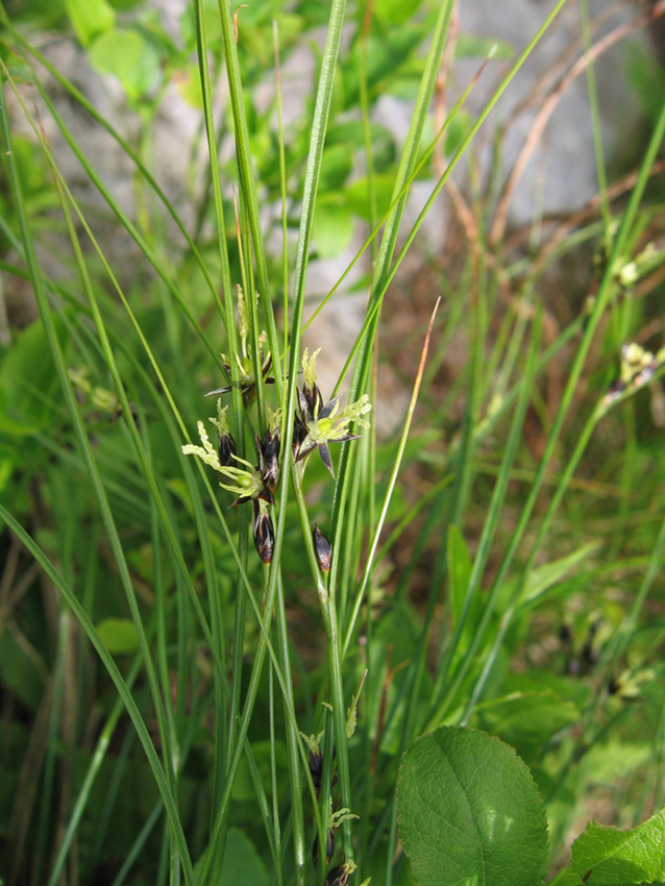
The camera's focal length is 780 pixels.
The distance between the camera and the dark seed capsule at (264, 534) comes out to seven centimetres.
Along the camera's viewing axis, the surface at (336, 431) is seven centimetres out.
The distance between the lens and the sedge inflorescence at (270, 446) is seven centimetres.
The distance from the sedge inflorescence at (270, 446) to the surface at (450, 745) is four centimetres.
